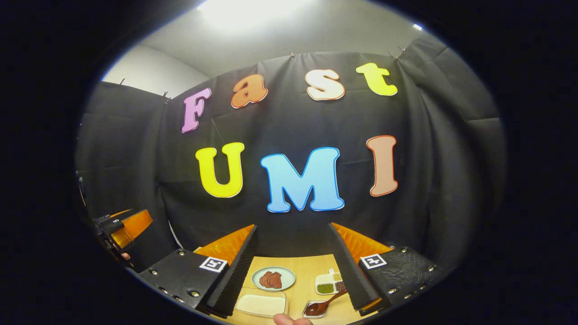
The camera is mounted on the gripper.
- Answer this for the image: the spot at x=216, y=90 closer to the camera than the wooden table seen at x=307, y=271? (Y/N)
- N
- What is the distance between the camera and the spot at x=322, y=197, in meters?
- I'd estimate 0.610 meters.
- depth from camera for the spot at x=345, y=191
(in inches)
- The camera is 23.5 inches from the spot at x=345, y=191.
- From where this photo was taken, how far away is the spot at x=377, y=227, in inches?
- The spot at x=377, y=227 sits about 23.0 inches away.
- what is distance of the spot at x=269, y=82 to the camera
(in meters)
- I'd estimate 0.656 meters.
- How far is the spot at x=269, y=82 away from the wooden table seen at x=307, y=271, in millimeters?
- Close to 1118 millimeters.
